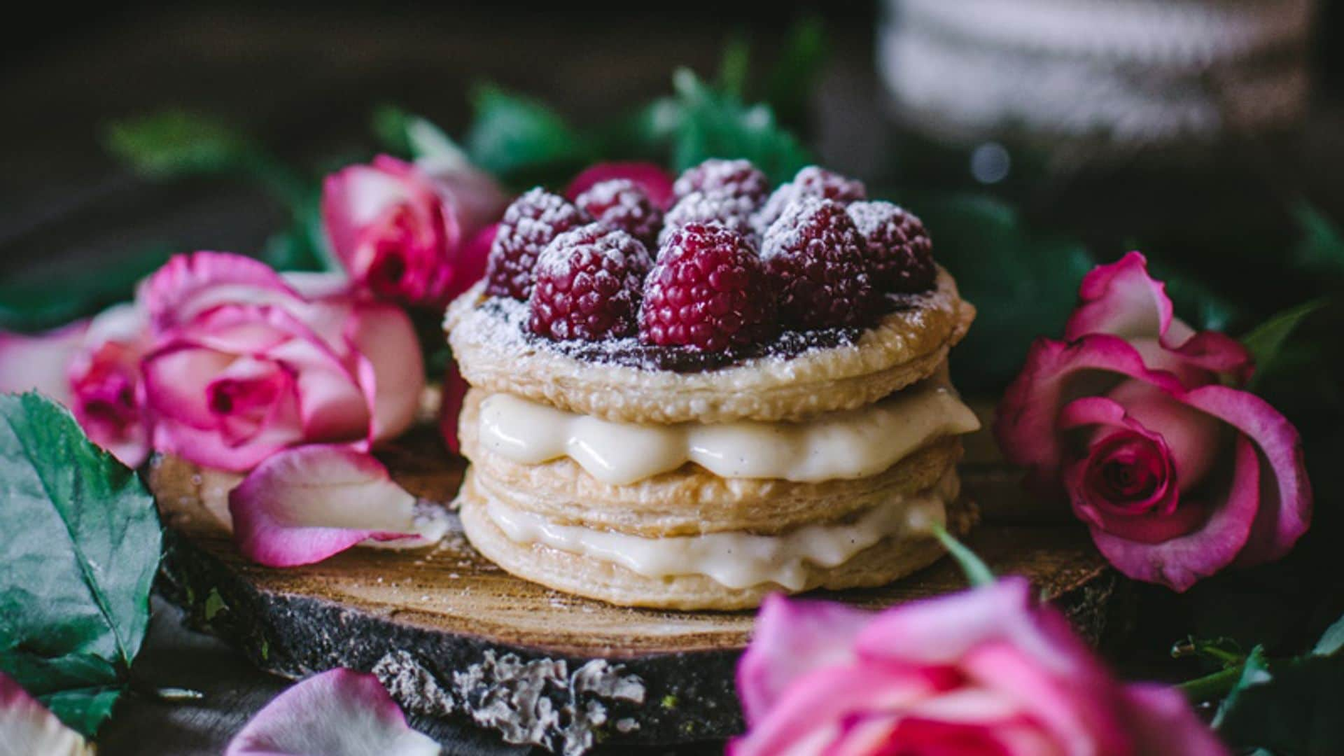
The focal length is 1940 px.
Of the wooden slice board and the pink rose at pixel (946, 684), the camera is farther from the wooden slice board.
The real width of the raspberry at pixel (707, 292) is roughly 2.0 cm.
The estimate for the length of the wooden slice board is 14.6 cm.
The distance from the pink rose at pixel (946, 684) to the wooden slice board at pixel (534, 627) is 8.8 cm.
